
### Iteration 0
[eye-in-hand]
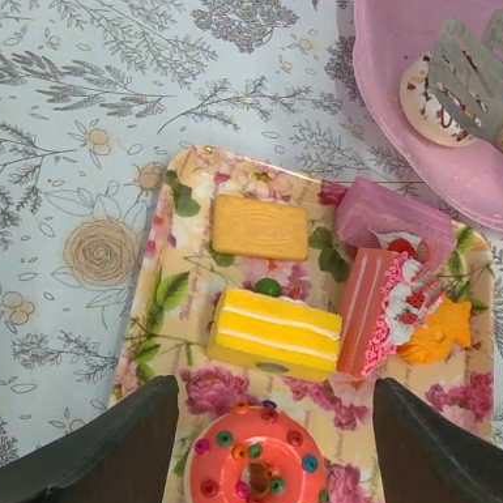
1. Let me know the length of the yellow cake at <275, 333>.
66 millimetres

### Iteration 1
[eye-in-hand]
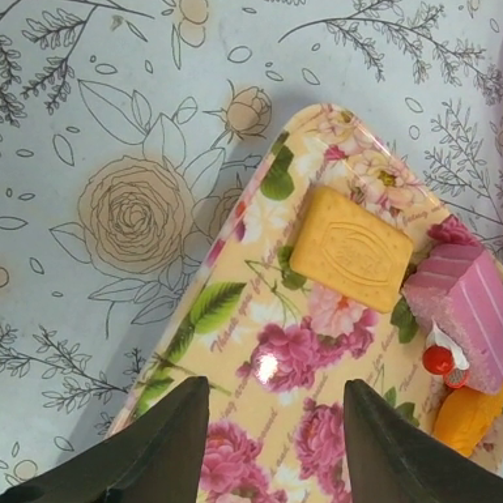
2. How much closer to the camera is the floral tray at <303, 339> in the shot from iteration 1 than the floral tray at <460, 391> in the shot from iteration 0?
111 millimetres
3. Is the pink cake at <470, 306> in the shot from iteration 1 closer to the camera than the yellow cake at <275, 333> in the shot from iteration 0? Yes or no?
Yes
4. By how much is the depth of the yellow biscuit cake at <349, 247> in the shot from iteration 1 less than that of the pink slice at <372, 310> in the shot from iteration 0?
73 millimetres
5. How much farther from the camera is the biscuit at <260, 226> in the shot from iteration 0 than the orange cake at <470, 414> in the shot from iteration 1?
46 millimetres
